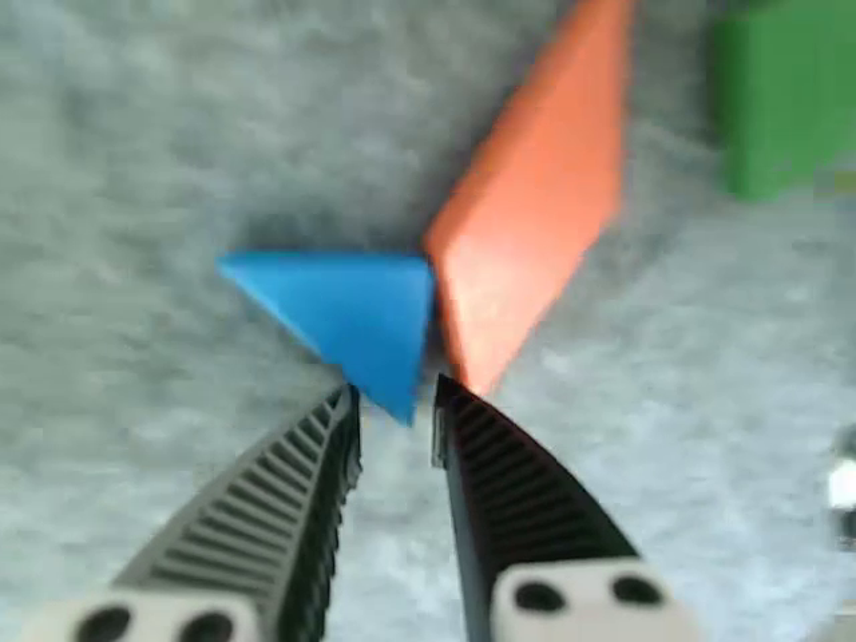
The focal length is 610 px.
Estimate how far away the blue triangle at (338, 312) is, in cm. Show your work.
True span ≈ 2.3 cm
Edges: (309, 349), (388, 253)
Span in the image = √((388 − 309)² + (349 − 253)²) = 124 px
Depth = focal length × true span / span in the image = 610 × 2.3 / 124 = 11.3 cm
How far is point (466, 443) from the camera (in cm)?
10.7
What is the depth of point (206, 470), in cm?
12.7
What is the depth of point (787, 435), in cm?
19.6
